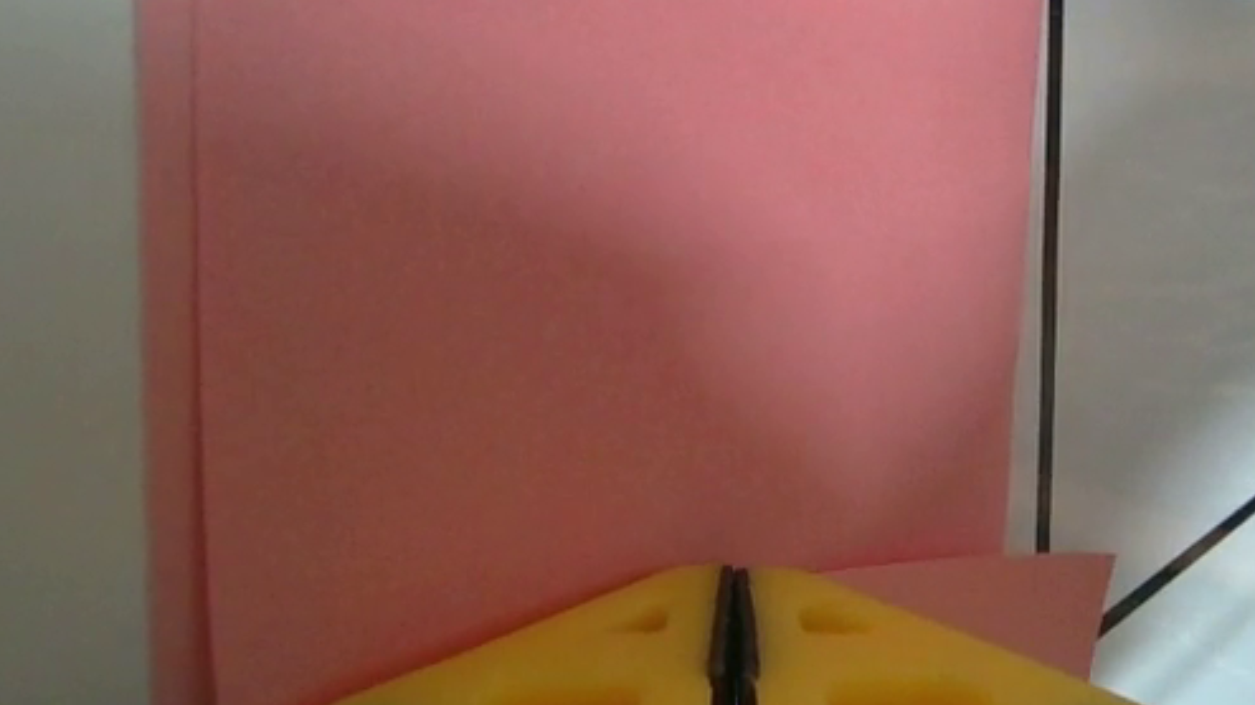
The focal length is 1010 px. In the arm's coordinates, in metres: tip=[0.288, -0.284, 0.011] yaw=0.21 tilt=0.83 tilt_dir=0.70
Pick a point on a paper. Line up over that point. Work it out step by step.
Paper: pixel (602, 140)
Where the gripper would land: (702, 596)
Error right in the picture ≈ -0.012 m
Error up in the picture ≈ 0.044 m
Picture right, in the arm's axes = (cos(yaw), sin(yaw)) = (cos(0.21), sin(0.21)) = (0.978, 0.208)
Picture up, in the arm's axes = (-sin(yaw), cos(yaw)) = (-0.208, 0.978)
Move = error right * picture right + error up * picture up = -0.012 * (0.978, 0.208) + 0.044 * (-0.208, 0.978) = (-0.021, 0.041) m
Target = tip + move = (0.288, -0.284) + (-0.021, 0.041) = (0.267, -0.243) m
Distance to move = sqrt((-0.021)^2 + 0.041^2) = 0.046 m
Lined up before the move (within 0.02 m)? 0.046 >= 0.02, so no
